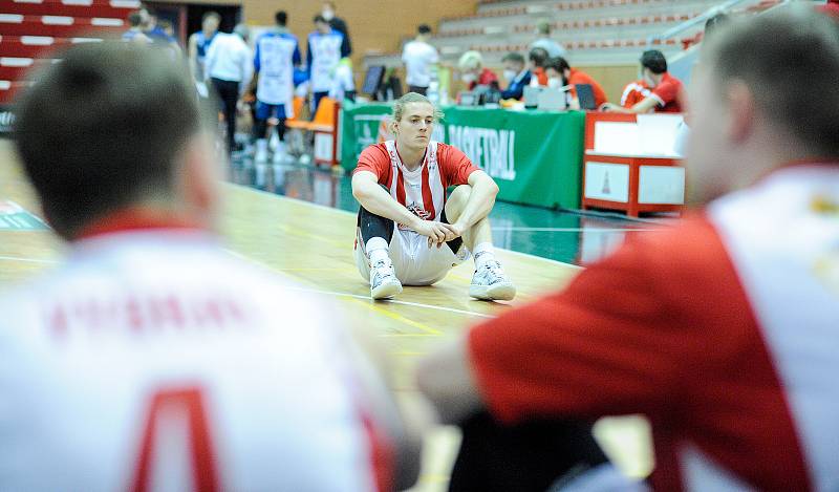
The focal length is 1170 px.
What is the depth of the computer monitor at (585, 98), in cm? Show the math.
Edge pixels: (582, 84), (589, 110)
Real size ≈ 26.4 cm
Size in pixels = √((589 - 582)² + (110 - 84)²) = 27 px
Distance = focal length × real size / size in pixels = 1170 × 26.4 / 27 = 1144.0 cm
